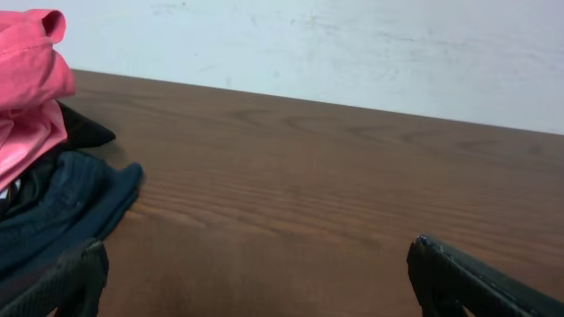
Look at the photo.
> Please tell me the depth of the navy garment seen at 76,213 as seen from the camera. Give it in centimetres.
28.4 centimeters
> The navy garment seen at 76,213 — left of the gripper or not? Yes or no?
Yes
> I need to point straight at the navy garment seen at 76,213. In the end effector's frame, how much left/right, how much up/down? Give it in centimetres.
Left by 16.3 centimeters; down by 11.1 centimeters
